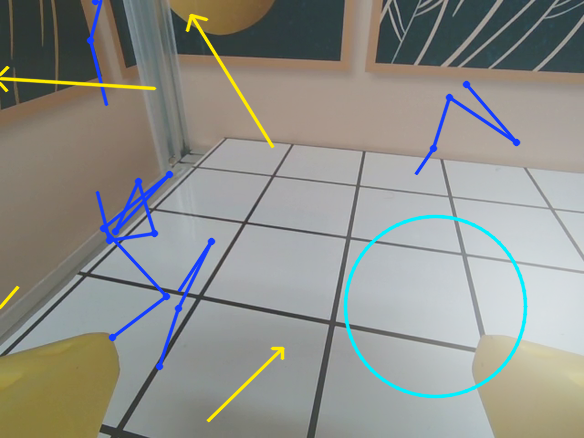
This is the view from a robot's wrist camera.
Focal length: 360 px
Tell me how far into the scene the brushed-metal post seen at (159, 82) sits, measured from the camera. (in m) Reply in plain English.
The z-distance from the camera to the brushed-metal post seen at (159, 82) is 0.479 metres.
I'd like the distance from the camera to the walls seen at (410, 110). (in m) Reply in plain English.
The walls seen at (410, 110) lies at roughly 0.453 metres from the camera.
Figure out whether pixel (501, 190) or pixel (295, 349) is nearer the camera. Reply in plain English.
Weighing pixel (295, 349) against pixel (501, 190) for camera distance, the nearer is pixel (295, 349).
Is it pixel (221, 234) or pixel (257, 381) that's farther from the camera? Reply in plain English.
Of pixel (221, 234) and pixel (257, 381), the one sitting further away is pixel (221, 234).
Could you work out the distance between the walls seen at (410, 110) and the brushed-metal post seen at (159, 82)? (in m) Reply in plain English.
distance from the walls seen at (410, 110) to the brushed-metal post seen at (159, 82) is roughly 0.330 metres
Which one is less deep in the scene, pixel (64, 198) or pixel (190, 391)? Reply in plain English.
Of the two, pixel (64, 198) and pixel (190, 391), the one nearest the camera is pixel (190, 391).
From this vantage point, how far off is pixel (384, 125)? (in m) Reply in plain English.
The camera sees pixel (384, 125) at a depth of 0.472 metres.
